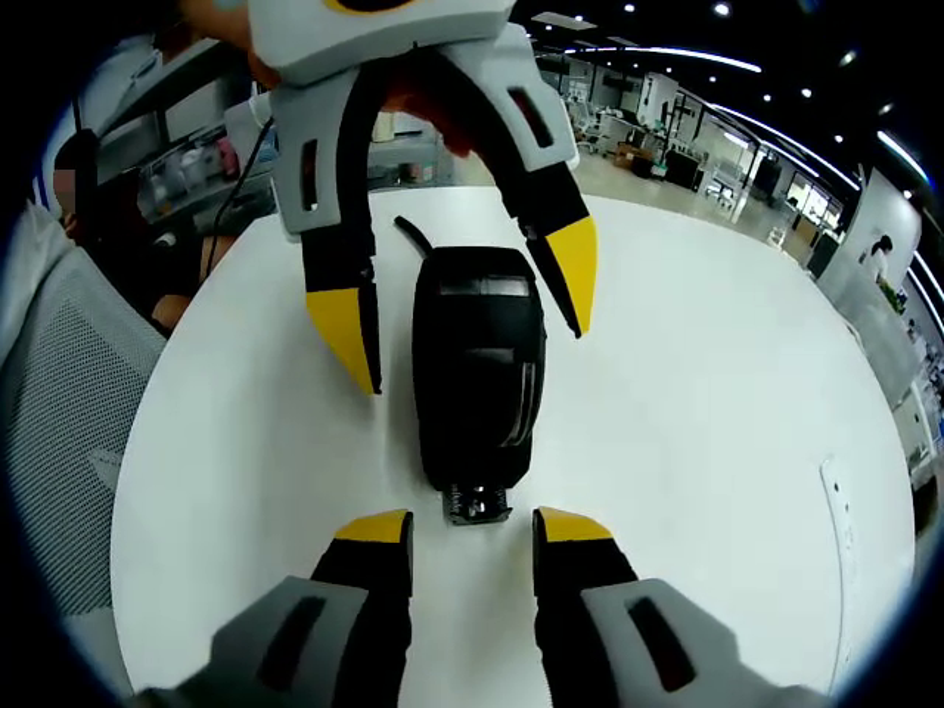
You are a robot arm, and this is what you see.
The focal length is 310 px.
the tape measure at pixel (475, 370) z-depth = 3.8 inches.
the tape measure at pixel (475, 370) grip opening = 1.7 inches.
